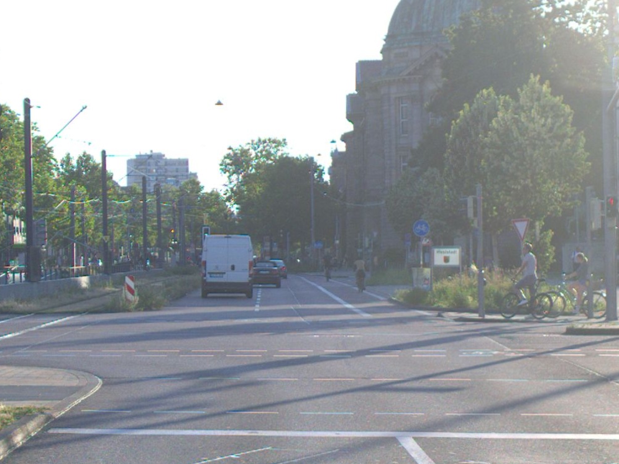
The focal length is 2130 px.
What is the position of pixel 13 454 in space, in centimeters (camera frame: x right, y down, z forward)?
(-212, 159, 1522)

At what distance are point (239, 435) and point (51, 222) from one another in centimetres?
5794

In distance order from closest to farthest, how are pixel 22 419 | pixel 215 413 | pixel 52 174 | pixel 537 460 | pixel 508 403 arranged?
pixel 537 460
pixel 22 419
pixel 215 413
pixel 508 403
pixel 52 174

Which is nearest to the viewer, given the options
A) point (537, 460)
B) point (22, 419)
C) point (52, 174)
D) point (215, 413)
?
point (537, 460)

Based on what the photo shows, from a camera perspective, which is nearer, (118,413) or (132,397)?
(118,413)

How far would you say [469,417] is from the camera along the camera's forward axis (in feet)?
66.4

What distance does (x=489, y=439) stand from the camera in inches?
702

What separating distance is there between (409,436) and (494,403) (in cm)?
429

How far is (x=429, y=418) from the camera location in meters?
20.0

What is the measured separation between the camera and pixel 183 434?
707 inches

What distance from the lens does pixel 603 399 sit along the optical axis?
23028mm

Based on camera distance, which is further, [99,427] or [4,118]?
[4,118]

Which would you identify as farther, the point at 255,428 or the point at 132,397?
the point at 132,397

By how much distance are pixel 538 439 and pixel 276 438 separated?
219 centimetres

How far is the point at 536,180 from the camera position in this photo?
6948cm

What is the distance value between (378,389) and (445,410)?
11.2ft

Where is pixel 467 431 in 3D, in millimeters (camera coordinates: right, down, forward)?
(1381, 1732, 18634)

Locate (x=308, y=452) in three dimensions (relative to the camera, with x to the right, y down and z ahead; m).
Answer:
(-0.01, 1.70, 16.50)

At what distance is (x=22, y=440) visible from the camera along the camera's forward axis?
52.1ft

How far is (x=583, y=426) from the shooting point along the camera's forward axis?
1928 cm

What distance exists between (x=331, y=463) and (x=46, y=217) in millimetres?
60538

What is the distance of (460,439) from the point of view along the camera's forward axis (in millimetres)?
17791

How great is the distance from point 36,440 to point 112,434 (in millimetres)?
1549
